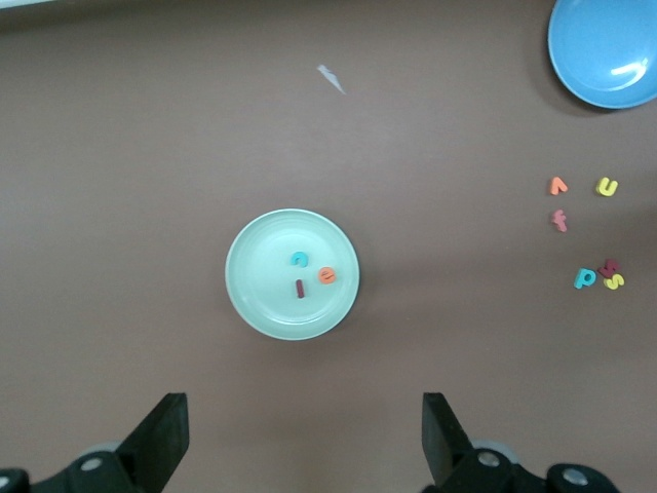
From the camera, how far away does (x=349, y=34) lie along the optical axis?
563mm

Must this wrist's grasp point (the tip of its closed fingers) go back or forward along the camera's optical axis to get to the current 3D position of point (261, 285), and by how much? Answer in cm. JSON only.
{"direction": "forward", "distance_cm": 44.2}

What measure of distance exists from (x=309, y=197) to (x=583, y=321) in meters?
0.465

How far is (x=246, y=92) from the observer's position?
1.895ft

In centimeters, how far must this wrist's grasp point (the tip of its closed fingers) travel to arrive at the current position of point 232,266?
44.8

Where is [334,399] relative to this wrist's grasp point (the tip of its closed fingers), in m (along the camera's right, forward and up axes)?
(0.014, 0.475, -0.176)

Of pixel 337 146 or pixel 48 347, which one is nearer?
pixel 337 146

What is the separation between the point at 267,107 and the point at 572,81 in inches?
16.96

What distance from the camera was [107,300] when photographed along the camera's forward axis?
2.051ft

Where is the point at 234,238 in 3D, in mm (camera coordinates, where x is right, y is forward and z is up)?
(-148, 608, 19)

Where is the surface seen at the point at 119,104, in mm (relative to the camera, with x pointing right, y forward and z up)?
(-314, 583, 217)

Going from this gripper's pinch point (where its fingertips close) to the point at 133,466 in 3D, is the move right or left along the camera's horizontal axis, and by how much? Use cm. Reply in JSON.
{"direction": "left", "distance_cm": 4.6}

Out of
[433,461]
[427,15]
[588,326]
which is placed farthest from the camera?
[588,326]

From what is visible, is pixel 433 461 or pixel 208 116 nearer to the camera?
pixel 433 461

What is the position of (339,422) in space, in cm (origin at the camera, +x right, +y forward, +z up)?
(1.2, 64.4, -27.9)

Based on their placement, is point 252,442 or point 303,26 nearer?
point 303,26

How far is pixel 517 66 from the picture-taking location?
56.4 centimetres

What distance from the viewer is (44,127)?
0.591 meters

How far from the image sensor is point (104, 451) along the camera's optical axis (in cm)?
11.1

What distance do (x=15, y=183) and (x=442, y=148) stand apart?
648mm

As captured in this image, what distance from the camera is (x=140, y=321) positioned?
0.629 metres

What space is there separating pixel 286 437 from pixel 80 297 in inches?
15.73

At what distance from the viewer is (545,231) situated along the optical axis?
596 millimetres

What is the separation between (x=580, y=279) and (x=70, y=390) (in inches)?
32.64

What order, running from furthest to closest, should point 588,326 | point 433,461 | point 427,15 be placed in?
1. point 588,326
2. point 427,15
3. point 433,461

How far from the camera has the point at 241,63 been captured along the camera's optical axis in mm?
572

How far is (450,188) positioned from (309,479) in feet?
1.718
